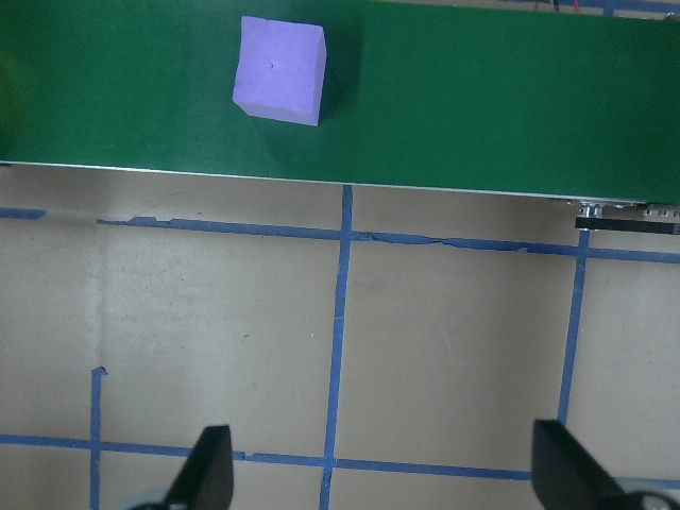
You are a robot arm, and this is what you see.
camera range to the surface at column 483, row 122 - 0.414 meters
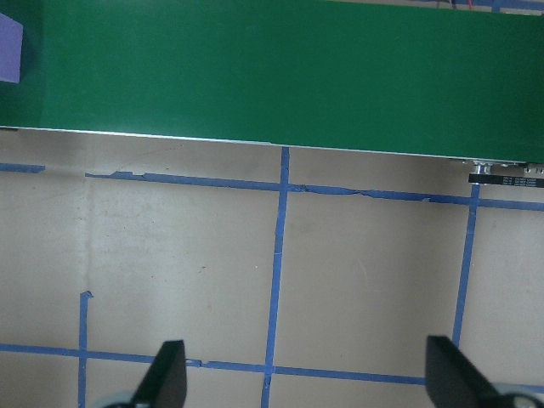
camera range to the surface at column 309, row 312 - 0.518 meters
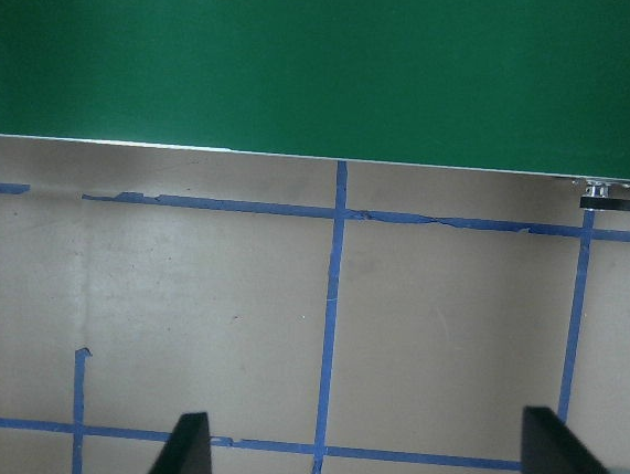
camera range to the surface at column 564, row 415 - 0.514 meters
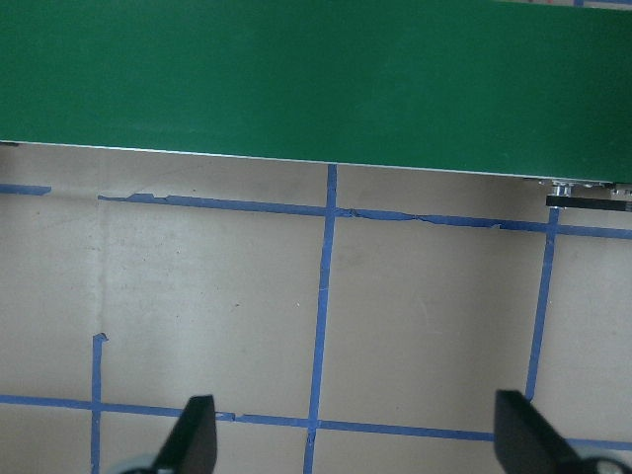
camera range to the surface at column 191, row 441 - 0.119 meters
